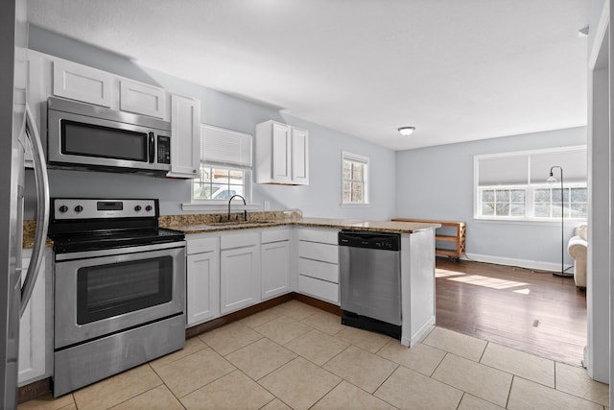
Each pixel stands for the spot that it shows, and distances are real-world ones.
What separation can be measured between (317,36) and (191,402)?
8.90ft

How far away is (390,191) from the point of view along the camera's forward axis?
6949 mm

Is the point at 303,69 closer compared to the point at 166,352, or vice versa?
the point at 166,352

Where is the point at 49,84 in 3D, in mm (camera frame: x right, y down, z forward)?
(-1830, -859, 2088)

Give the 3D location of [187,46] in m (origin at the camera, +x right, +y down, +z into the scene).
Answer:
(-1.01, -1.34, 2.49)

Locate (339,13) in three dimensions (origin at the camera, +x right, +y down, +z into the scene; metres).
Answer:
(0.23, -1.36, 2.09)

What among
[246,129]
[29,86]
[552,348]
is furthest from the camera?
[246,129]

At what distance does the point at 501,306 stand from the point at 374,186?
344 centimetres

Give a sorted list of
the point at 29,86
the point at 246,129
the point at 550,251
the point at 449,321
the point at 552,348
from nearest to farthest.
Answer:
the point at 29,86 → the point at 552,348 → the point at 449,321 → the point at 246,129 → the point at 550,251

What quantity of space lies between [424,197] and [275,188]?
4074mm

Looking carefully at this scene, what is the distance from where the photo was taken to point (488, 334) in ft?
8.71

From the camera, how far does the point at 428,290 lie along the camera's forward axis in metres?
2.76

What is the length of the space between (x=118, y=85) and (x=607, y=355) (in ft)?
13.2

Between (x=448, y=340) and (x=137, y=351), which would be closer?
(x=137, y=351)

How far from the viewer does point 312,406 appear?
1.72m

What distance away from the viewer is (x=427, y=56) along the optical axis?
105 inches

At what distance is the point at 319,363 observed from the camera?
218cm

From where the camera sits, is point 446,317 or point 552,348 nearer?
point 552,348

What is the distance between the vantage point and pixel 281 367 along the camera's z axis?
2.13 meters

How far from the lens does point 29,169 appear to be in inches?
82.3

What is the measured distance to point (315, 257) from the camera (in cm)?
320

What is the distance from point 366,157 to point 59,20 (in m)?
4.91

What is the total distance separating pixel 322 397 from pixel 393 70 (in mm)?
2887
